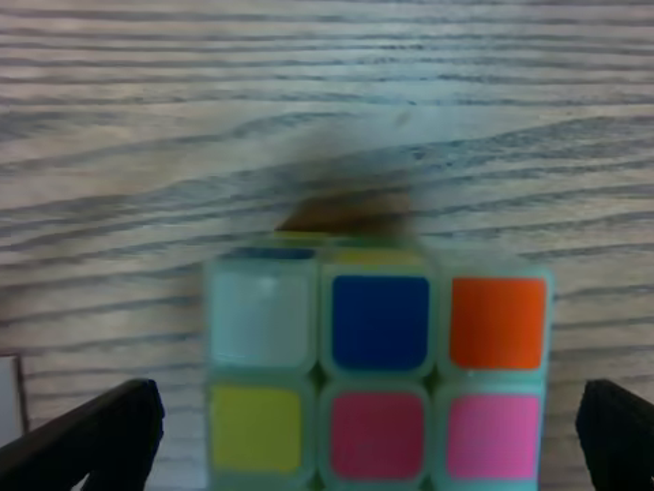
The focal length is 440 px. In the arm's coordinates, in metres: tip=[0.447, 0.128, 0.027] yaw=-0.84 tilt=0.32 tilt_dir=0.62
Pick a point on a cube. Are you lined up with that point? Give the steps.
Cube: pixel (378, 362)
Going straight down, the gripper lands at: (361, 406)
Error right in the image ≈ 0.002 m
Error up in the image ≈ 0.019 m
Image right, in the arm's axes = (cos(yaw), sin(yaw)) = (cos(-0.84), sin(-0.84)) = (0.667, -0.745)
Image up, in the arm's axes = (-sin(yaw), cos(yaw)) = (0.745, 0.667)
Move = error right × image right + error up × image up = 0.002 × (0.667, -0.745) + 0.019 × (0.745, 0.667) = (0.015, 0.011) m
Goal = tip + move = (0.447, 0.128) + (0.015, 0.011) = (0.462, 0.139) m
Length of the move = √(0.015² + 0.011²) = 0.019 m
Lined up (within 0.02 m)? 0.019 < 0.02, so yes
